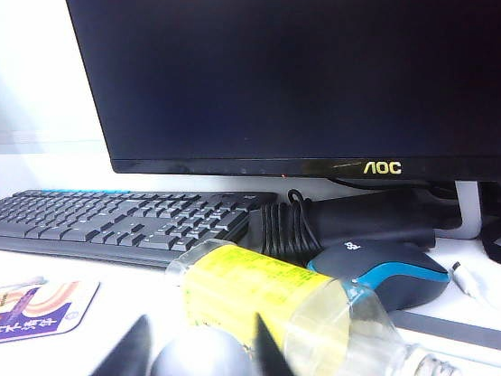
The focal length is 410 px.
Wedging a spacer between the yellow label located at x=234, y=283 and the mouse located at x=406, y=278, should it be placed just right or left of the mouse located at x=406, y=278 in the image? Left.
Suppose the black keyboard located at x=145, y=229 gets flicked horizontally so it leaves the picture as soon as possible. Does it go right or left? Left.
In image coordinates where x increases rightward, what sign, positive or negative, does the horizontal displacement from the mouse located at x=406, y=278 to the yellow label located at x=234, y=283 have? Negative.
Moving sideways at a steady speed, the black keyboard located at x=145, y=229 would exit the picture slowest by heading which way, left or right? Right.
